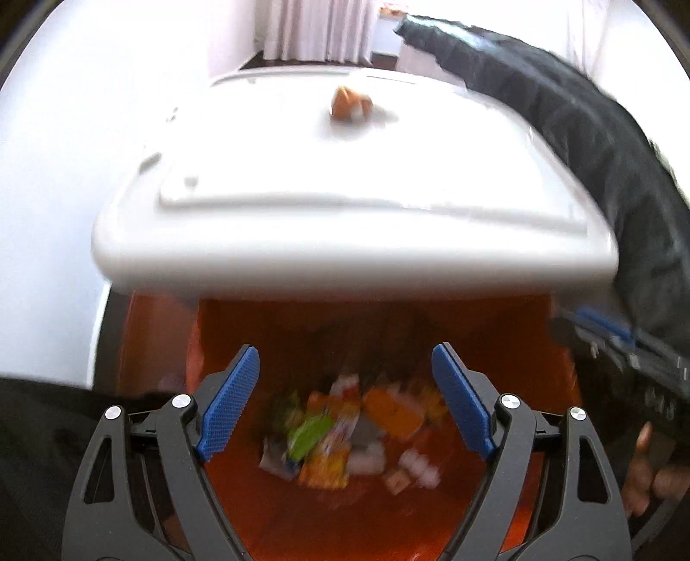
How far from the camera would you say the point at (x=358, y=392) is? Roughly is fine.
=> 42 centimetres
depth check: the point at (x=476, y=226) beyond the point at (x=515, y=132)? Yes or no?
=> no
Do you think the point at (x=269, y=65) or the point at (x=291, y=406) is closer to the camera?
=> the point at (x=291, y=406)
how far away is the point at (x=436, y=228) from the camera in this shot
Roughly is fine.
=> 20 centimetres
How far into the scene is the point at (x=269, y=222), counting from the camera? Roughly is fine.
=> 18 centimetres
